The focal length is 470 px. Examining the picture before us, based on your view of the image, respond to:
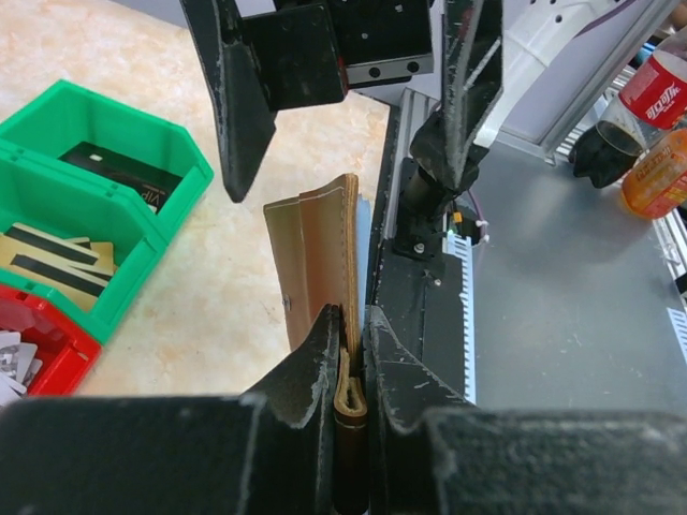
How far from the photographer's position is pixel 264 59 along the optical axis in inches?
9.26

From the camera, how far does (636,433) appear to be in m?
0.03

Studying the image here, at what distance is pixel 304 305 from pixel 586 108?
32.77 inches

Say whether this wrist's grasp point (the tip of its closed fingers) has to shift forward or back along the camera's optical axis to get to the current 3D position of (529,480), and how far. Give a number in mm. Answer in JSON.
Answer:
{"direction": "back", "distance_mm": 115}

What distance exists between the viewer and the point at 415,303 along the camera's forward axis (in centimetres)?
56.4

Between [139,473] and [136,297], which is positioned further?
[136,297]

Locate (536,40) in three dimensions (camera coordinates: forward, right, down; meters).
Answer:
(0.475, 0.201, -0.227)

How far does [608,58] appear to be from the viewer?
75.8cm

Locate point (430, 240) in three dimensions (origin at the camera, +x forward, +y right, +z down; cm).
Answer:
(62.7, 11.9, -2.3)

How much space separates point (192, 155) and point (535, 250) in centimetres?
50.3

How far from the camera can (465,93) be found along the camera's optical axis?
196 millimetres

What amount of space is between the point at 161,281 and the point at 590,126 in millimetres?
822

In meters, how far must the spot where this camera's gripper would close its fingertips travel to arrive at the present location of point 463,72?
0.11

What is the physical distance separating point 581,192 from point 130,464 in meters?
0.94

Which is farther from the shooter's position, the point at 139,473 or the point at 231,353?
the point at 231,353

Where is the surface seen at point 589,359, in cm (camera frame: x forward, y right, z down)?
(59.4, 32.1, 13.3)

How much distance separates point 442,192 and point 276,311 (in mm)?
269

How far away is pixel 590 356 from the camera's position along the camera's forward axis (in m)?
0.60

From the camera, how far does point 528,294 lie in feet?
2.08

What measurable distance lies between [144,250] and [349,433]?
412 millimetres

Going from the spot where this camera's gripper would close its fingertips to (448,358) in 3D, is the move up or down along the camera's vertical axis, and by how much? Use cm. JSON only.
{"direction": "down", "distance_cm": 9.6}

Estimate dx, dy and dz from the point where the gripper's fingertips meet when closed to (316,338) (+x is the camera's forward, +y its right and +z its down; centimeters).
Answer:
(-3.1, -1.0, 0.1)

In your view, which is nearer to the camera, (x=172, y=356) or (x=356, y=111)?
(x=172, y=356)

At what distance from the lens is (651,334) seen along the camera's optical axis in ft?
2.17

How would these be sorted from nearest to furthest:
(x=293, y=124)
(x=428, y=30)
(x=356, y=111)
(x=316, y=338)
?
1. (x=316, y=338)
2. (x=428, y=30)
3. (x=293, y=124)
4. (x=356, y=111)

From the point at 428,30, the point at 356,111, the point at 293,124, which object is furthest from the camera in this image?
the point at 356,111

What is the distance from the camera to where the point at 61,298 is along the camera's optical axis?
14.47 inches
